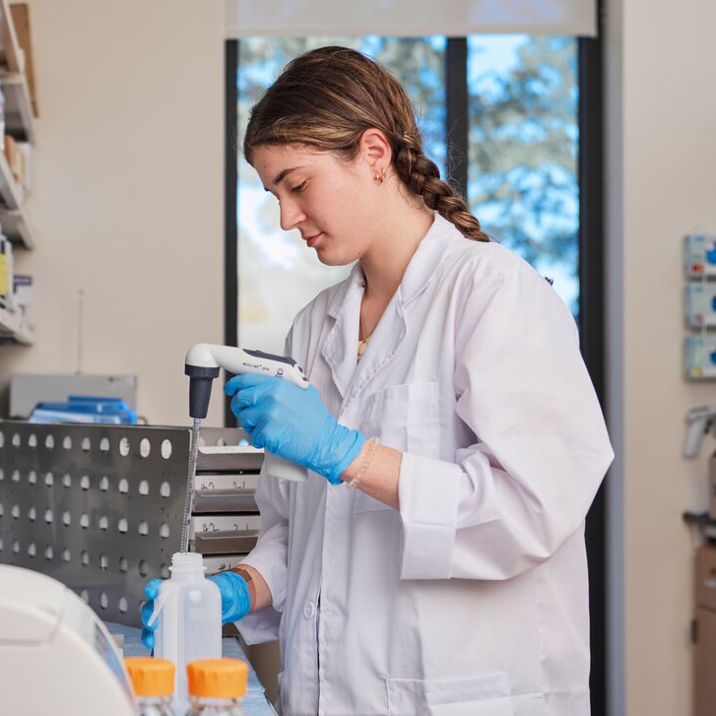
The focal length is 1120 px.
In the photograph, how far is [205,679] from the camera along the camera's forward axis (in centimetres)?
94

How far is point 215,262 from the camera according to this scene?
12.4 ft

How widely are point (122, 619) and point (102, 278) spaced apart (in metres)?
2.10

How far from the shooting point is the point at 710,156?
12.5 feet

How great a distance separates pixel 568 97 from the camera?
4061mm

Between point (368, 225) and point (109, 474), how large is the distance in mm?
598

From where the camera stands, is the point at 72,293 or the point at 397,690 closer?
the point at 397,690

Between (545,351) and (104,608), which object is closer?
(545,351)

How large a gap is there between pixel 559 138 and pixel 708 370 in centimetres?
99

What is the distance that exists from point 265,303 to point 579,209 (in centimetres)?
118

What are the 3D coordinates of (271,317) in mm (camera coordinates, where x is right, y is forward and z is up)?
(-307, 3967, 143)

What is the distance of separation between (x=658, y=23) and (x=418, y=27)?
0.81 m

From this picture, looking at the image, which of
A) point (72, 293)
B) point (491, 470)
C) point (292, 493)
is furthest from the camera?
point (72, 293)

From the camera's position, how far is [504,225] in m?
4.05

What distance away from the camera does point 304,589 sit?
5.04 ft

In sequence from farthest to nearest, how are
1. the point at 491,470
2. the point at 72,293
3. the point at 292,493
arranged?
the point at 72,293 > the point at 292,493 > the point at 491,470

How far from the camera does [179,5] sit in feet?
12.4

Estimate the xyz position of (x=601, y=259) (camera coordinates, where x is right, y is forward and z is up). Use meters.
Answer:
(0.87, 4.02, 0.35)

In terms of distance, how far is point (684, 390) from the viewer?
149 inches

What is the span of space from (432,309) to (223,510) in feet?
2.01

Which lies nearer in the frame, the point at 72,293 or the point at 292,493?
the point at 292,493

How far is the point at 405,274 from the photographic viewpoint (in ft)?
5.17

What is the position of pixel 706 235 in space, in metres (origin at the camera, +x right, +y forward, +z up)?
(1.16, 3.75, 0.41)
